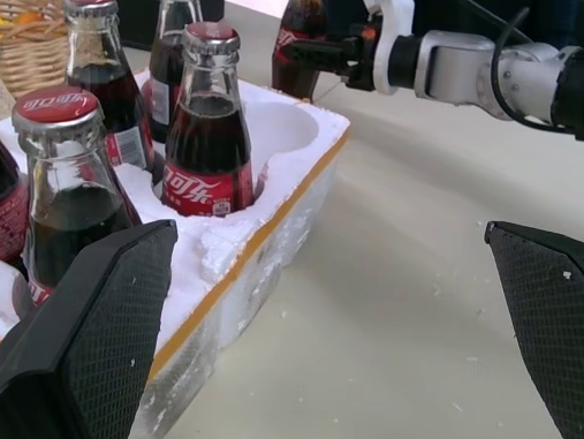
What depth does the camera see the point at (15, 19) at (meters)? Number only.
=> 0.514
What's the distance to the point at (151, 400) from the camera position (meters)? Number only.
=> 0.215
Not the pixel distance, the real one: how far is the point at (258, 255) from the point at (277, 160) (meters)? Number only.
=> 0.068
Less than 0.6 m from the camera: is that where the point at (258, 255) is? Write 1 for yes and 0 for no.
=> 1
